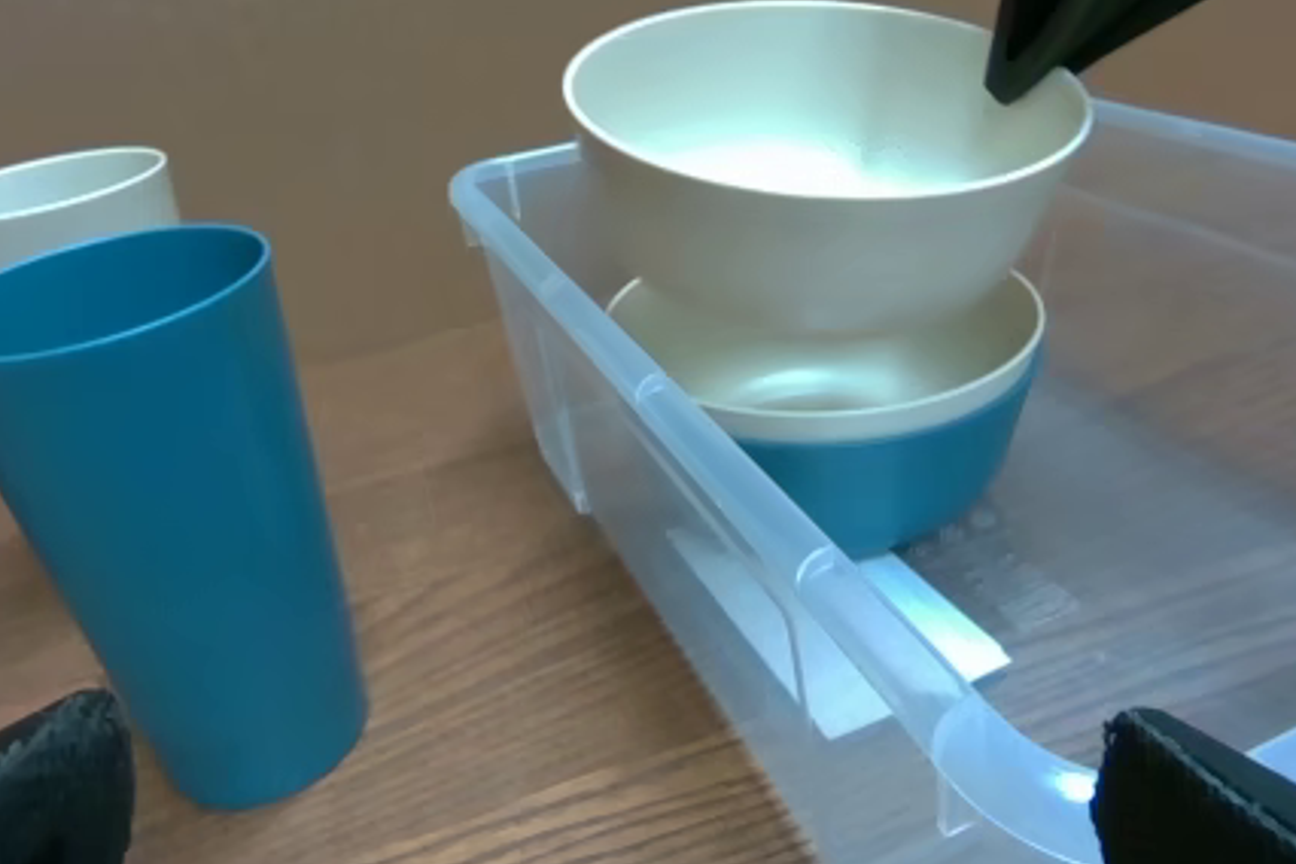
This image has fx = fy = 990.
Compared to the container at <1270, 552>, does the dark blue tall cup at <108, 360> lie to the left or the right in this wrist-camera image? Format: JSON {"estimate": "left"}
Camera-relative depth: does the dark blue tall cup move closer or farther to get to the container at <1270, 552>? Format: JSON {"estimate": "farther"}
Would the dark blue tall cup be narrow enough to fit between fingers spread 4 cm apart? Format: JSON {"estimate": false}
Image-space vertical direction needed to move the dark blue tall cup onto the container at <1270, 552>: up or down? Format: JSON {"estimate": "down"}
